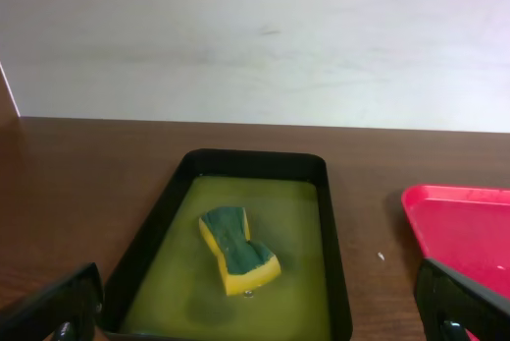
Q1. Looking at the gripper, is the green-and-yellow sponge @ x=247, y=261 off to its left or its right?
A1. Going by the photo, left.

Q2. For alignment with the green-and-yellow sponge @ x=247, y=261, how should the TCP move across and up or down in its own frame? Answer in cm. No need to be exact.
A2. Move the gripper 1 centimetre to the left and 13 centimetres down.

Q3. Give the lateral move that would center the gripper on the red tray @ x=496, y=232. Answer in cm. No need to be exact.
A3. Roughly 27 centimetres to the right.

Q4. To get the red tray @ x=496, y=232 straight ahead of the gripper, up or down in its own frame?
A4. In the end effector's frame, pointing straight at the red tray @ x=496, y=232 requires the gripper to move down.

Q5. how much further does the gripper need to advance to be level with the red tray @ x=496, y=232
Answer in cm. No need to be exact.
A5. Still 22 centimetres.

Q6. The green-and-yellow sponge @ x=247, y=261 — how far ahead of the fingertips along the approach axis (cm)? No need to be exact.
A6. Looks like 15 centimetres.

